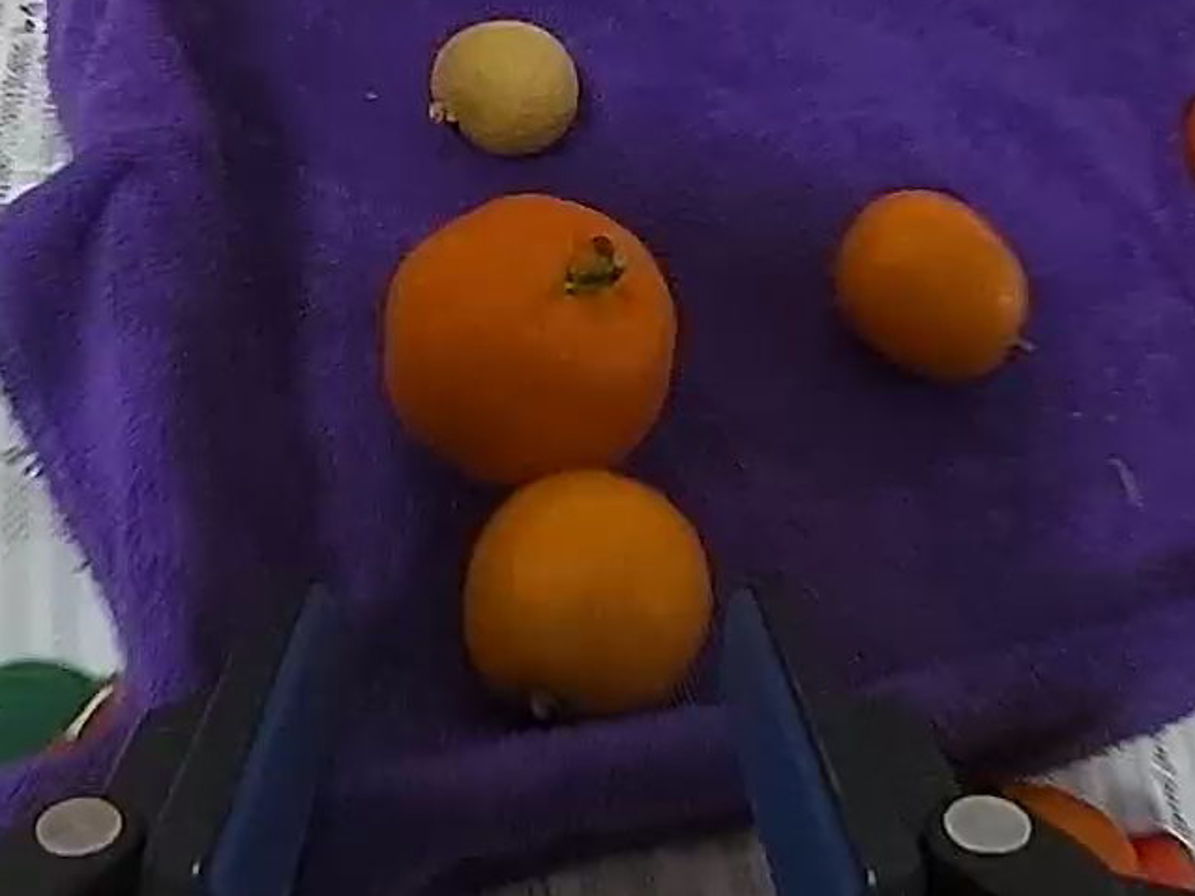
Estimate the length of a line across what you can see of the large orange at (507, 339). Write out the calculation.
Physical size ≈ 4.1 cm
Edge pixels: (383, 339), (675, 339)
Apparent size = 675 - 383 = 292 px
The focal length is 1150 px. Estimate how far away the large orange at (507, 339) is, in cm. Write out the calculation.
Distance from the camera = focal length × physical size / apparent size = 1150 × 4.1 / 292 = 16.1 cm
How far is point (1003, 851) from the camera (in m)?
0.073
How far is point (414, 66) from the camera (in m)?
0.216
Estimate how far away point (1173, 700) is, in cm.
17.0
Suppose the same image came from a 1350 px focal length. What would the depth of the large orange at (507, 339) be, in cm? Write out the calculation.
Distance from the camera = focal length × physical size / apparent size = 1350 × 4.1 / 292 = 19.0 cm
